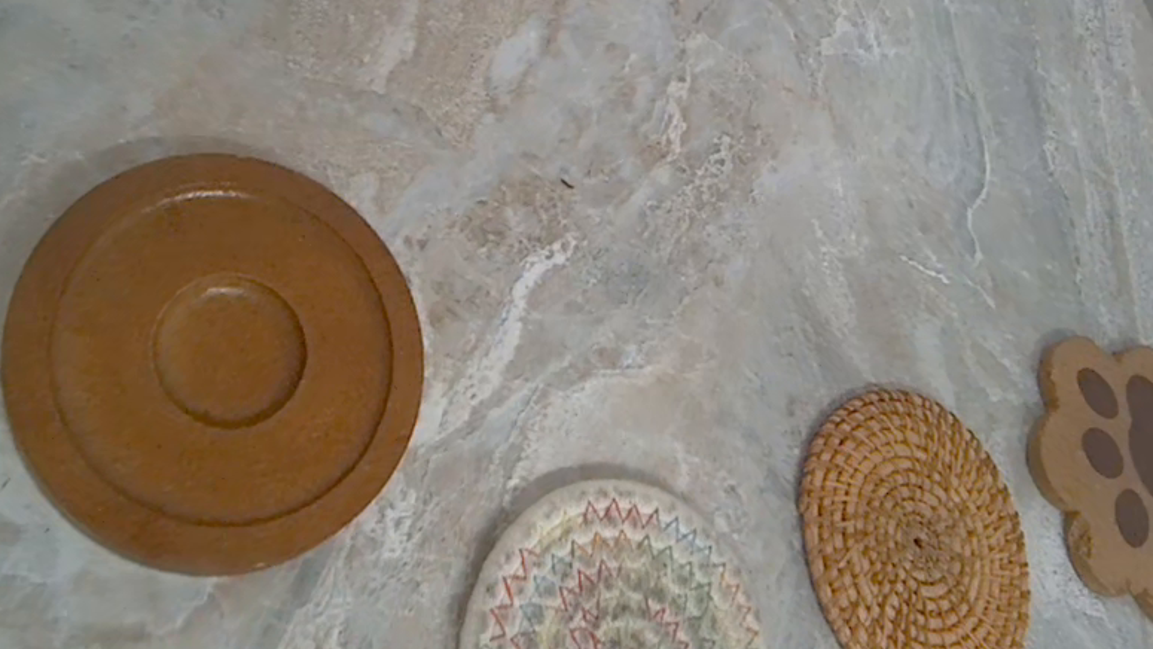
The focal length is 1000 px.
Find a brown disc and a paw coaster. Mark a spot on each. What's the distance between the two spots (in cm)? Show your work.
Brown disc: at (216, 320), depth ≈ 28.0 cm
Paw coaster: at (1129, 469), depth ≈ 43.5 cm
Difference in the image plane ≈ 35.1 cm
Depth difference = 43.5 − 28.0 = 15.5 cm
Distance = √(difference in the image plane² + depth difference²) = √(35.1² + 15.5²) = 38.4 cm
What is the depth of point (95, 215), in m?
0.27
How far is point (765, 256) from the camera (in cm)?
39.0
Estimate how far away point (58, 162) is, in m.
0.28
